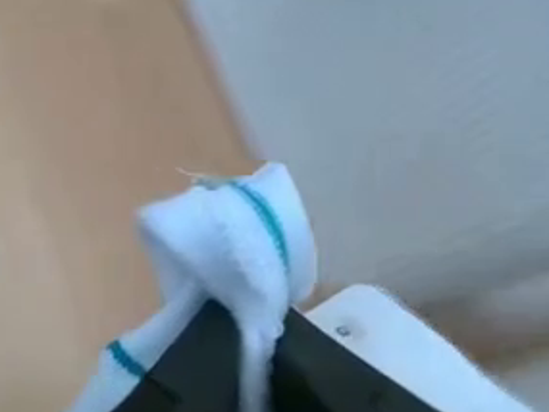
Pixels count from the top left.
Prompt: What distance is there between the white cloth seen at (247, 316) and the spot at (228, 235)?
Response: 1.3 centimetres

Prompt: Which one's nearer, the white cloth seen at (247, 316) or the spot at (316, 97)?
(1) the spot at (316, 97)
(2) the white cloth seen at (247, 316)
Response: (2) the white cloth seen at (247, 316)

Prompt: is the spot at (172, 189) nearer to camera compared to the spot at (35, 397)
(1) Yes
(2) No
Response: (2) No

Prompt: Tell me which of the spot at (457, 133) and the spot at (170, 58) is more distant from the lens.
(1) the spot at (170, 58)
(2) the spot at (457, 133)
Response: (1) the spot at (170, 58)

Prompt: Is the spot at (228, 235) at less than 20 centimetres from the camera?
(1) No
(2) Yes
Response: (2) Yes

Prompt: What's the z-distance of the spot at (326, 145) from the camera?
(1) 45.8 centimetres
(2) 13.0 centimetres
(3) 24.4 centimetres
(4) 6.9 centimetres
Response: (3) 24.4 centimetres

Prompt: How far off is the spot at (35, 397) from the spot at (316, 97)?
(1) 9.0 centimetres
(2) 3.4 centimetres
(3) 14.6 centimetres
(4) 5.5 centimetres
Response: (3) 14.6 centimetres

